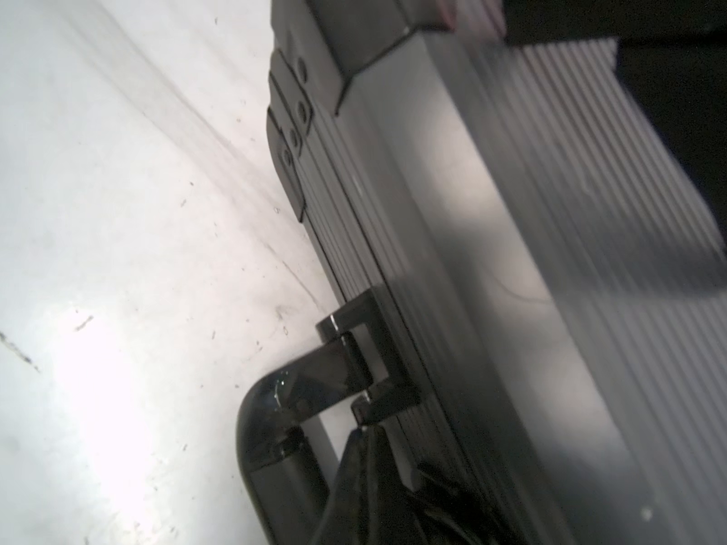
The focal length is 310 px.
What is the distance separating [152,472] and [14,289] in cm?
7.8

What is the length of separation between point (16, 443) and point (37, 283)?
50 mm

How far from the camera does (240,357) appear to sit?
0.420 feet

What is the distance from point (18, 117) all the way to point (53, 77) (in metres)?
0.022

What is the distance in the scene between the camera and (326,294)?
146 millimetres

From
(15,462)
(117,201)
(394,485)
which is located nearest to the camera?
(394,485)

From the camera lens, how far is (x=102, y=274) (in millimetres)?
120

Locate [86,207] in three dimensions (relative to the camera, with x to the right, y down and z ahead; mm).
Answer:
(-111, -24, 124)

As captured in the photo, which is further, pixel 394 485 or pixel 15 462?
pixel 15 462

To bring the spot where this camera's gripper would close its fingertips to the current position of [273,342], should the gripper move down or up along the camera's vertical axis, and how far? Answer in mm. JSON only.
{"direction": "up", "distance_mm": 22}

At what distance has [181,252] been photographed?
13.1cm

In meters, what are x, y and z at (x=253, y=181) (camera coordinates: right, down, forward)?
(-0.053, -0.041, 0.148)

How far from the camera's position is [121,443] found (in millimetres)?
109

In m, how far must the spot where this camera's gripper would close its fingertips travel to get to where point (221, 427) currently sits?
0.063

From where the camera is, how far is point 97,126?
0.435ft

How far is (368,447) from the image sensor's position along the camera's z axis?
0.269ft

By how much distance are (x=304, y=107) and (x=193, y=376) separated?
102mm

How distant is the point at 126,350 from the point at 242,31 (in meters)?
0.160

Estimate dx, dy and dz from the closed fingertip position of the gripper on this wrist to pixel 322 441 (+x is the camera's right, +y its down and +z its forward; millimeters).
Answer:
(-19, 16, 35)

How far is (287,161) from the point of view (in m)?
0.118

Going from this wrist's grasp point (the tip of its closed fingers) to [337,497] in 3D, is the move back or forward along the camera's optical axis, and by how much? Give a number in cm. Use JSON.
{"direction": "back", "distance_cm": 2.9}

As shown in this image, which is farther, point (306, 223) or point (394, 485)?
point (306, 223)

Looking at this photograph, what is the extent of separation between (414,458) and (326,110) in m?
0.104

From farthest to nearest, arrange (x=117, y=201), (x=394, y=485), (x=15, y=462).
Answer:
(x=117, y=201)
(x=15, y=462)
(x=394, y=485)

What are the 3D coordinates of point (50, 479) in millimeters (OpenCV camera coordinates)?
(-102, 63, 101)

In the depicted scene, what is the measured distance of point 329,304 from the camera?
5.72 inches

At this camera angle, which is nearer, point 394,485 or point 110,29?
point 394,485
